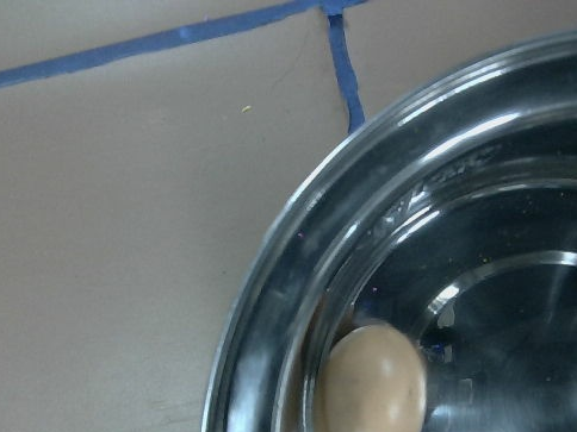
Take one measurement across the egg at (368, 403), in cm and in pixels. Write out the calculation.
Actual span ≈ 4.7 cm
Opposite edges: (314, 403), (425, 403)
Span in pixels = 425 − 314 = 111 px
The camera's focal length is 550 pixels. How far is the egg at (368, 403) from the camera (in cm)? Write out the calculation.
Depth = focal length × actual span ÷ span in pixels = 550 × 4.7 ÷ 111 = 23.3 cm
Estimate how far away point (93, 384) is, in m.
0.32
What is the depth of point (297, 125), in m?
0.33
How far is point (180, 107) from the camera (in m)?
0.33
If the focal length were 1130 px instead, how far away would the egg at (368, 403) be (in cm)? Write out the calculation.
Depth = focal length × actual span ÷ span in pixels = 1130 × 4.7 ÷ 111 = 47.8 cm
